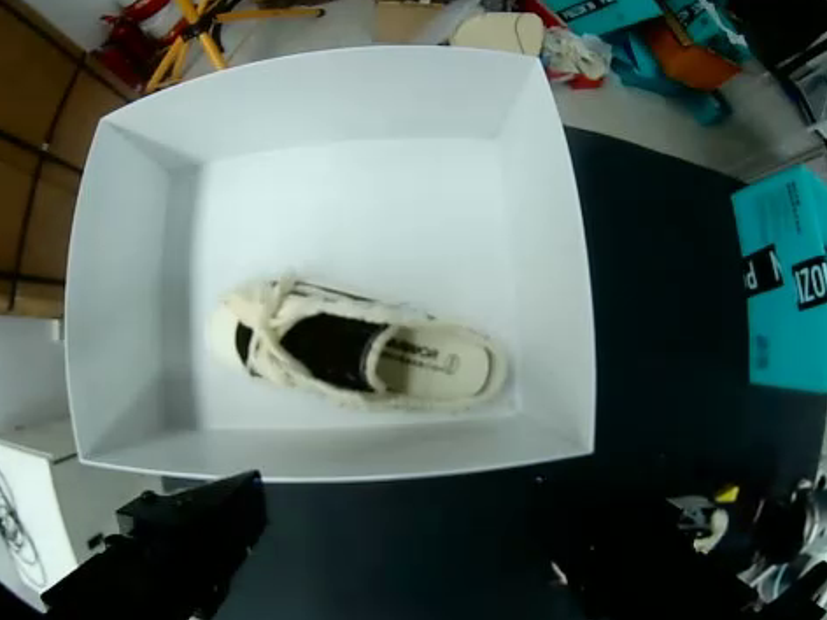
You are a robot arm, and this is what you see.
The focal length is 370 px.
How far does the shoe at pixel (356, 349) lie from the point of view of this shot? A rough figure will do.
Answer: I'd estimate 28 cm.
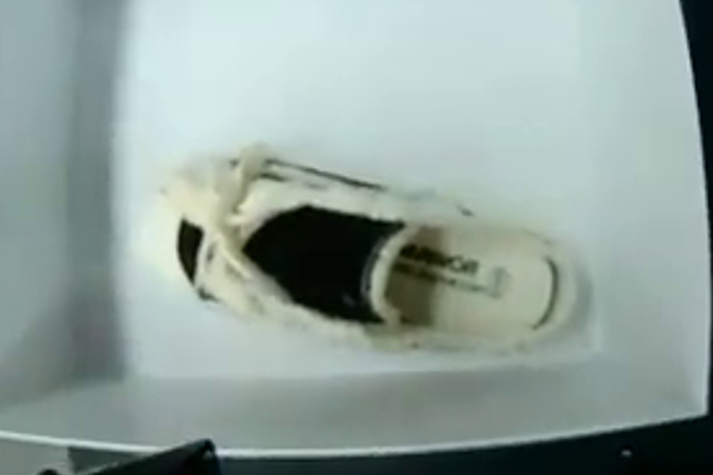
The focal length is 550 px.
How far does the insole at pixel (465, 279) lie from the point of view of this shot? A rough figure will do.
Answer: I'd estimate 32 cm.
